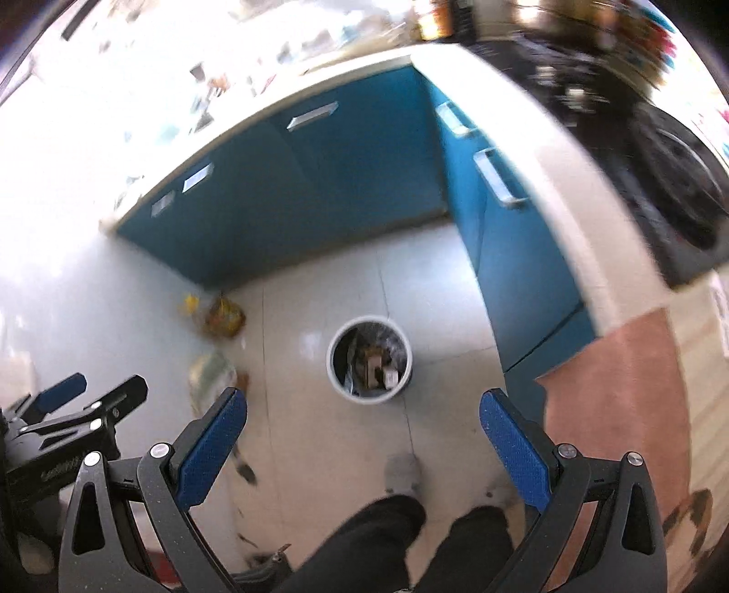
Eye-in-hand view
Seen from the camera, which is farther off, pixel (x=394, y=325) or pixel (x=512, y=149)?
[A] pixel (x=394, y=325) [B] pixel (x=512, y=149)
[A] pixel (x=394, y=325)
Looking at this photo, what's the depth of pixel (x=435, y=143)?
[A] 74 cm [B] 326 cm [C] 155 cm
[A] 74 cm
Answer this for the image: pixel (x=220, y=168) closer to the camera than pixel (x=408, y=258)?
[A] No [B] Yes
[B] Yes
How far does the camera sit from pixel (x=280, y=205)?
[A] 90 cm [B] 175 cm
[A] 90 cm
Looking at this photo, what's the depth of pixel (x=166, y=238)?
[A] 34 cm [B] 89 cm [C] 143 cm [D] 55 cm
[B] 89 cm
